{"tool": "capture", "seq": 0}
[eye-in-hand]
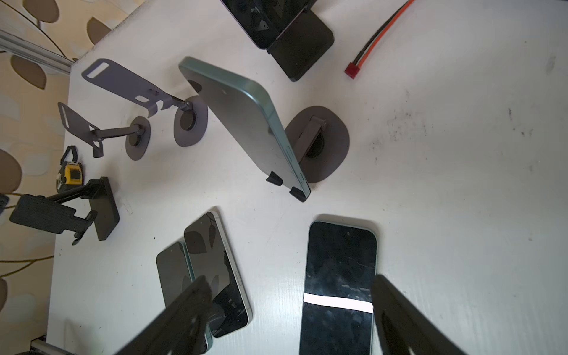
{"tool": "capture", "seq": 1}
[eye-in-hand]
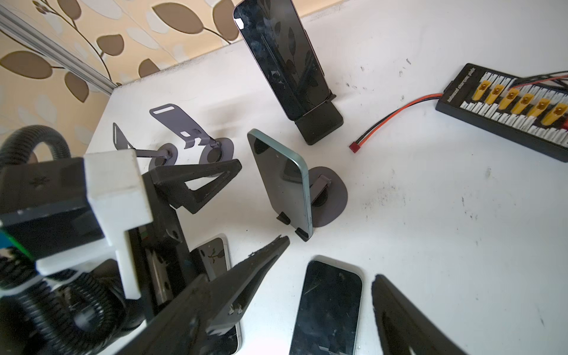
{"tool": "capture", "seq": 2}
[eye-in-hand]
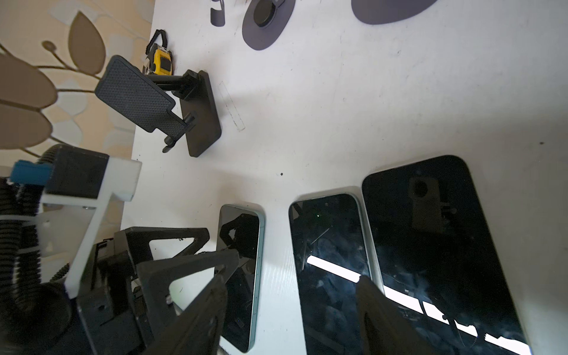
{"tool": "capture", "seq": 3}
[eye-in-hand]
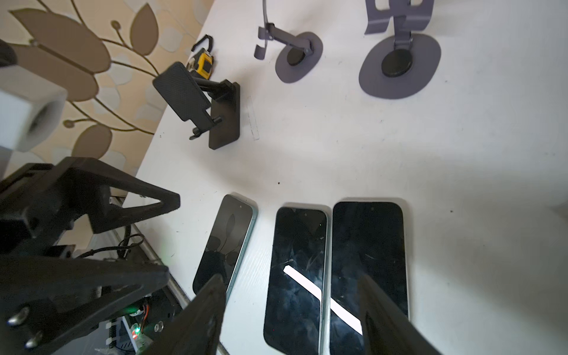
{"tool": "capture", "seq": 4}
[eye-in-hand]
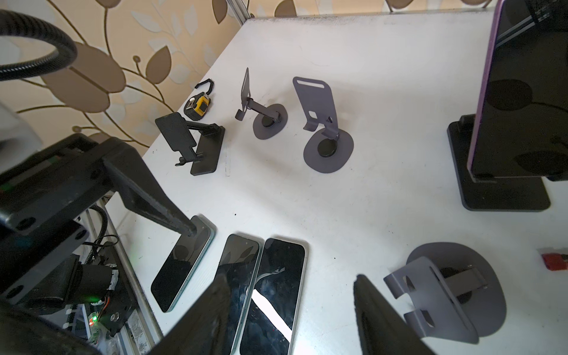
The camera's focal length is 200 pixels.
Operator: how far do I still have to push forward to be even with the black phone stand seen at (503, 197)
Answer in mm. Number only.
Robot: 120
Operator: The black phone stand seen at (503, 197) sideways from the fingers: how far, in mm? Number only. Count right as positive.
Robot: 237
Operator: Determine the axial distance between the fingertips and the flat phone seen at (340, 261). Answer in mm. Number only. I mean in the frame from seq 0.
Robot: 80
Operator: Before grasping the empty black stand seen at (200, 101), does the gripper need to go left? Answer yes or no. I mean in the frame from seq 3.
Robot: Yes.
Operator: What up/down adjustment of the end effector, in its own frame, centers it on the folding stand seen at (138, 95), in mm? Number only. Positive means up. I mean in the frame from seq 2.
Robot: 58
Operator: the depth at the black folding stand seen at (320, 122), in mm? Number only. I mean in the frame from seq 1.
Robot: 334
